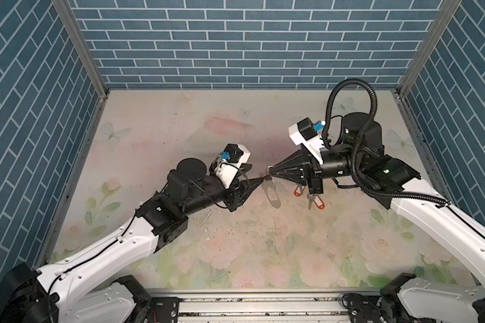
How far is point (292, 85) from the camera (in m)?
1.27
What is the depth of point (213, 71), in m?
1.21
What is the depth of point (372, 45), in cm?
111.1
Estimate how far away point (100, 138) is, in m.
1.10
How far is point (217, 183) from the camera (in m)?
0.67
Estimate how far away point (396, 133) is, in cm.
111.4
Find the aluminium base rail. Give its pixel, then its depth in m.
(322, 311), 0.769 m
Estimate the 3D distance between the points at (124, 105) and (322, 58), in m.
0.76
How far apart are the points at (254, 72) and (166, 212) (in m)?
0.73
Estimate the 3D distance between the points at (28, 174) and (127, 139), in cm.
31.5
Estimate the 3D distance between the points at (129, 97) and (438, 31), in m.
1.13
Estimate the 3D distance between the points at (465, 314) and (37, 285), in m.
0.65
